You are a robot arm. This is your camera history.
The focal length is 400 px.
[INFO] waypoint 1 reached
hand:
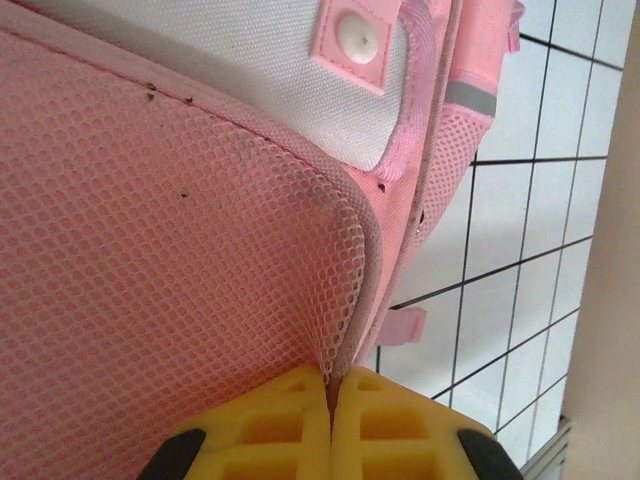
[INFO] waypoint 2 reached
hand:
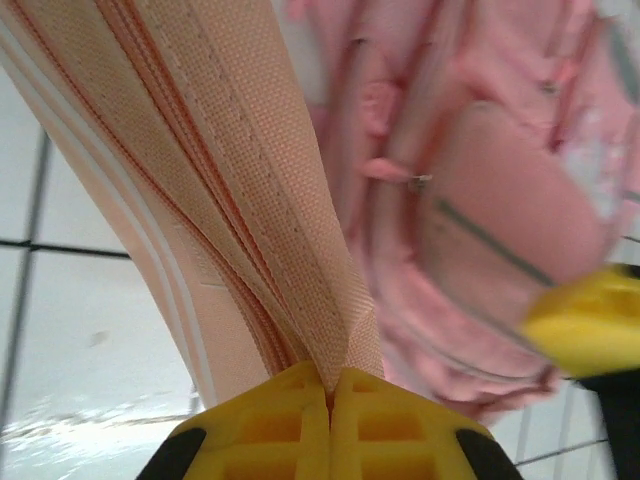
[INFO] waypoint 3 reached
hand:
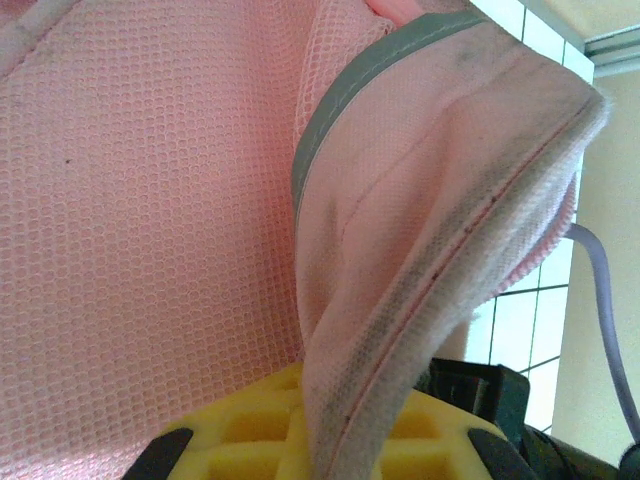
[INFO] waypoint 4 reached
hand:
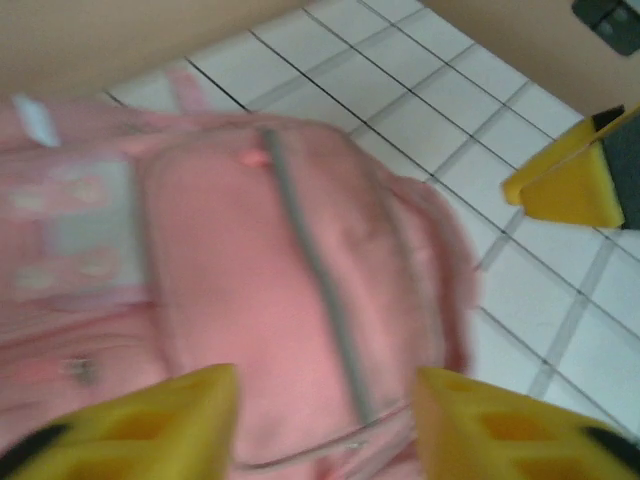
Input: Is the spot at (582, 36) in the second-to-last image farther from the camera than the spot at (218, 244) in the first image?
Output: yep
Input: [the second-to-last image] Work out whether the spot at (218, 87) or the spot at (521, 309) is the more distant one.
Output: the spot at (521, 309)
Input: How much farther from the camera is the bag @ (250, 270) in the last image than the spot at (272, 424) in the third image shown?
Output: 176 millimeters
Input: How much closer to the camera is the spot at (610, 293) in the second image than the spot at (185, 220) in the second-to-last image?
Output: 29 millimeters
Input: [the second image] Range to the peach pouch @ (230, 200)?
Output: around 83 millimeters
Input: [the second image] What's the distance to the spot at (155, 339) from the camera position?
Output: around 239 millimeters
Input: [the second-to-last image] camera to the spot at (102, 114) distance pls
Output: around 149 millimeters
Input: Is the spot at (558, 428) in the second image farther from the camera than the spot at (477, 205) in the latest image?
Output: yep
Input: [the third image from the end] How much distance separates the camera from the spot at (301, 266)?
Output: around 82 millimeters
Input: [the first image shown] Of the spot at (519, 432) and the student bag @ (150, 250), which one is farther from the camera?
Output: the spot at (519, 432)
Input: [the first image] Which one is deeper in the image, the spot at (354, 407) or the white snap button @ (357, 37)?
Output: the white snap button @ (357, 37)
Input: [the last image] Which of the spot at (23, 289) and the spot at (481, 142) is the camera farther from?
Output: the spot at (481, 142)
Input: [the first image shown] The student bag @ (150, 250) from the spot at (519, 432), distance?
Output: around 552 millimeters
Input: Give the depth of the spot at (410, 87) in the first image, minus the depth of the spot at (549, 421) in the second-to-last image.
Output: -426 millimeters
